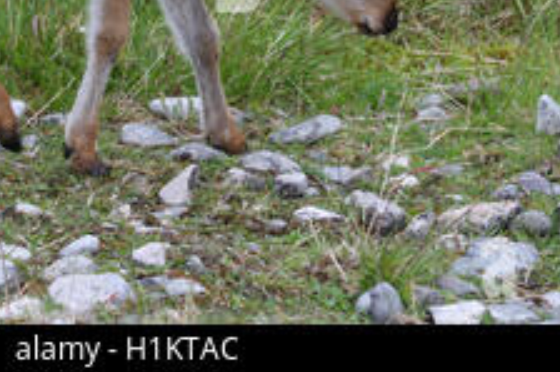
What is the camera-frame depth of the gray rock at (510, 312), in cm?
467.2
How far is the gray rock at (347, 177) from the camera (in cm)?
603.7
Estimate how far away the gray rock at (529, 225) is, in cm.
547.7
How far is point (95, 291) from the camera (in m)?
4.70
